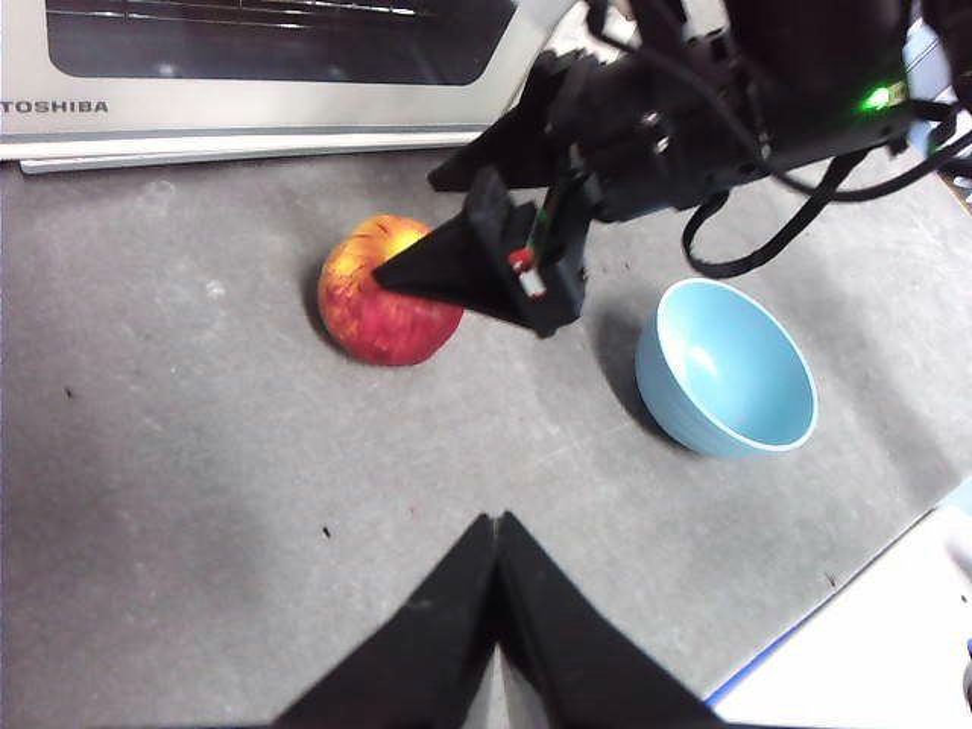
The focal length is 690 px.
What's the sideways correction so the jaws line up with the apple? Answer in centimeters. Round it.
Left 5 cm.

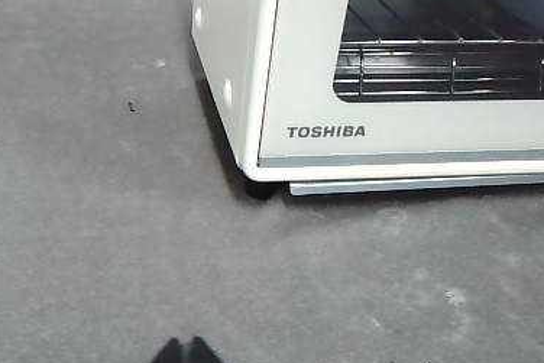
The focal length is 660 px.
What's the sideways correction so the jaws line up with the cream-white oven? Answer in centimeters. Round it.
Right 12 cm.

